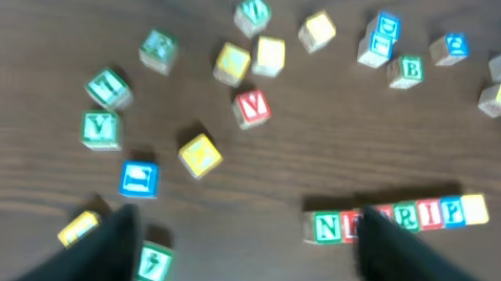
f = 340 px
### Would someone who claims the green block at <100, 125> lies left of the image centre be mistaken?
no

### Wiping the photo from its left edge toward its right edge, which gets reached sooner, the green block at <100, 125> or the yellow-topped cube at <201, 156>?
the green block

